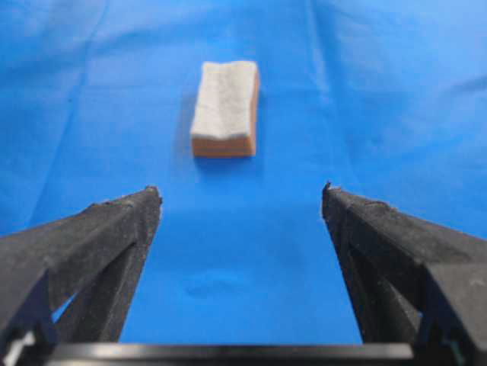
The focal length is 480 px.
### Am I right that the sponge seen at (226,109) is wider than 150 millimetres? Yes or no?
no

